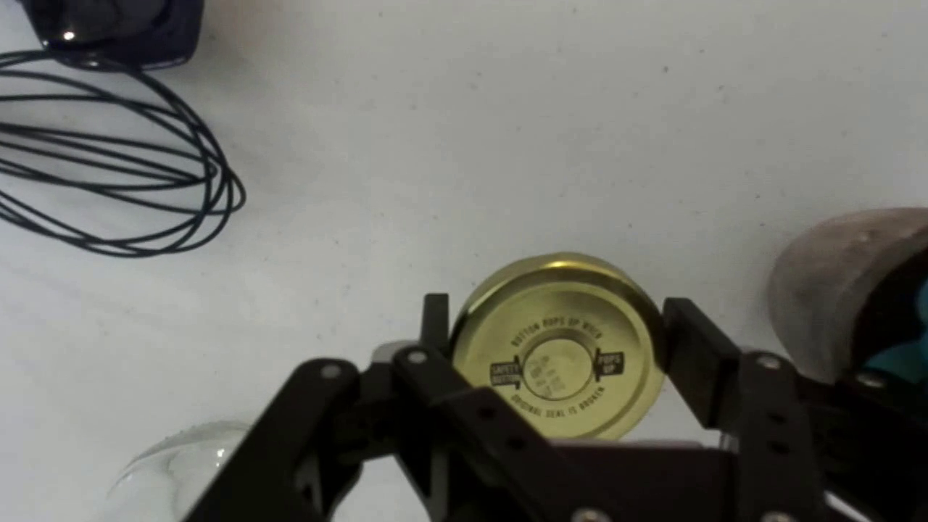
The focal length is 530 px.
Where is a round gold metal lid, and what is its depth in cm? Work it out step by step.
Location: (555, 336)
Edge pixels: (484, 283), (652, 403)
Size in the image = √((652 − 484)² + (403 − 283)²) = 206 px
True size ≈ 6.6 cm
Distance = focal length × true size / size in the image = 530 × 6.6 / 206 = 17.0 cm
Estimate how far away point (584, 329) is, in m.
0.161
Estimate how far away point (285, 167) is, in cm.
19.9
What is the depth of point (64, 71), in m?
0.198
